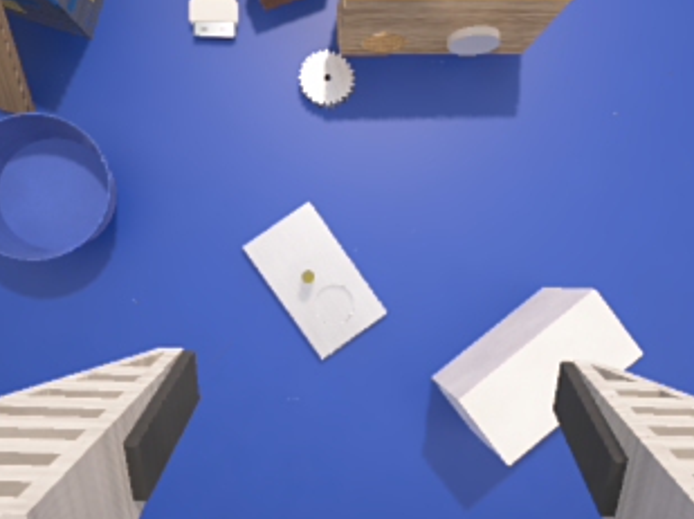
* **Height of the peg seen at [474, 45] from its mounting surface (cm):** 0.6
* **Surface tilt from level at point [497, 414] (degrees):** 0
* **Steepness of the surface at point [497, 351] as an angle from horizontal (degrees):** 89
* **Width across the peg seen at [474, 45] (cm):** 4.0
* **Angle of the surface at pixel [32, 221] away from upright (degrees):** 90
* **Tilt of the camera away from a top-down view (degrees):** 4
